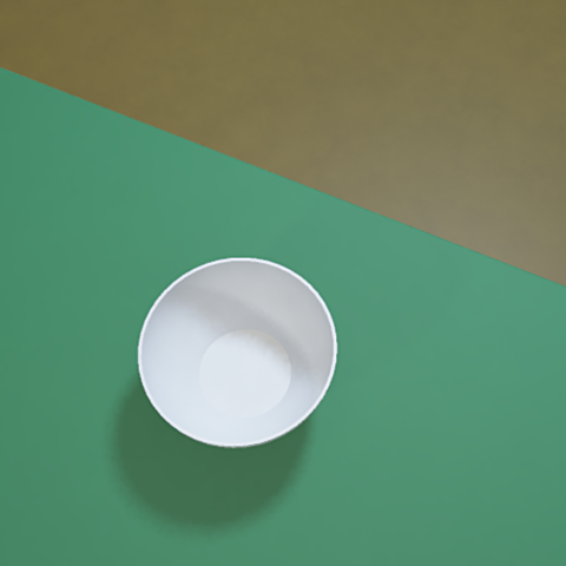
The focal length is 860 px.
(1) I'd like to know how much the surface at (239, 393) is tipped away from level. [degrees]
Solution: 0
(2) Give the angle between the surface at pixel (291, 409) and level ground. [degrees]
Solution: 52
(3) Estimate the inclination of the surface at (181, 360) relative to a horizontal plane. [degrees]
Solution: 49
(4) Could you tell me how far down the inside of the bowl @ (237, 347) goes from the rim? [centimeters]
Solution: 6
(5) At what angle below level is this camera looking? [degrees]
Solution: 67
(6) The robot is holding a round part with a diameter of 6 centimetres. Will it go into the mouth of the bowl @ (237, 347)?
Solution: yes
